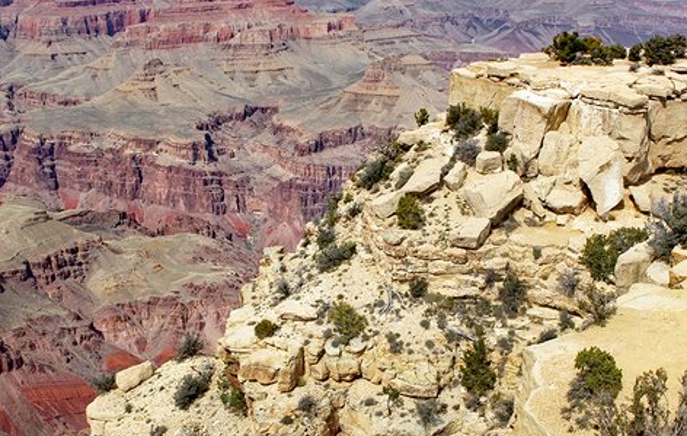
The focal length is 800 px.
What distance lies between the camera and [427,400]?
2434cm

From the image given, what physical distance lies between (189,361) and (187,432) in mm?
5823

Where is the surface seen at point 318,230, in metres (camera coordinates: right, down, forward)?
(-1.09, 0.53, 34.08)

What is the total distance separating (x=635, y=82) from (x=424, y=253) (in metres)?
11.3

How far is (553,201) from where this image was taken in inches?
1107

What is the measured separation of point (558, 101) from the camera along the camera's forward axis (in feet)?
96.7

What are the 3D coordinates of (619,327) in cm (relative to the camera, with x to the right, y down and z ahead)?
(777, 310, 2263)

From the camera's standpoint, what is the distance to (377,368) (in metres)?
24.5

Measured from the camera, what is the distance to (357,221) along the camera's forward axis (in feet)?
103

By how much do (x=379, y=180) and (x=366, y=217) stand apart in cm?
339

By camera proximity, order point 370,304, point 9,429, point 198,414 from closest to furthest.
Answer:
point 370,304 → point 198,414 → point 9,429

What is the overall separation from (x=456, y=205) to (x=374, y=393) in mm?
7659

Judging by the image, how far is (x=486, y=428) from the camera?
2413 cm

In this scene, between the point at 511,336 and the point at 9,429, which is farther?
the point at 9,429

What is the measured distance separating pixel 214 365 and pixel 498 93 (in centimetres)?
1645

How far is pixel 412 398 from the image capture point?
2431 centimetres

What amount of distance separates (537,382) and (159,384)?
19160 millimetres

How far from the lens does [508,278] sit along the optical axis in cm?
2628

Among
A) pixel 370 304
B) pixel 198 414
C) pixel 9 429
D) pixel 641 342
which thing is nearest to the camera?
pixel 641 342

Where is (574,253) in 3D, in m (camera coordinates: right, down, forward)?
(7.46, 1.16, 25.97)

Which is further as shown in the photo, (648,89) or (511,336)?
(648,89)

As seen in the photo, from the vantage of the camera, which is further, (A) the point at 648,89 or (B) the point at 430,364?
(A) the point at 648,89

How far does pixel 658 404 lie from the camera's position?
1814 centimetres
